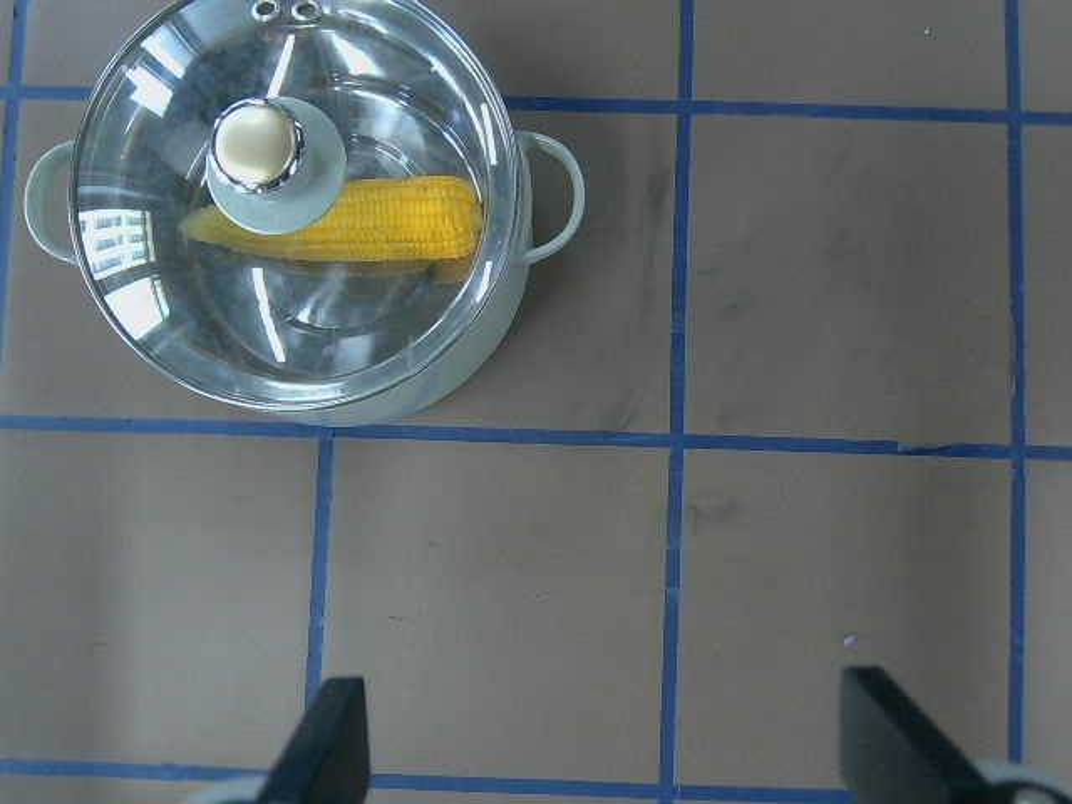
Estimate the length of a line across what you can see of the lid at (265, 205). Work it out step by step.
Physical size ≈ 23.9 cm
Edge pixels: (71, 205), (516, 205)
Size in the image = 516 − 71 = 445 px
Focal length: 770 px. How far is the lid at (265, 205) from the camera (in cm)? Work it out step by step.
Distance from the camera = focal length × physical size / size in the image = 770 × 23.9 / 445 = 41.4 cm
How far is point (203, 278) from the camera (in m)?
0.461
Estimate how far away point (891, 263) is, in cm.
54.1
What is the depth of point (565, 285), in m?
0.543
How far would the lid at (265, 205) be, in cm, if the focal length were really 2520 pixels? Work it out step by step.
Distance from the camera = focal length × physical size / size in the image = 2520 × 23.9 / 445 = 135.3 cm
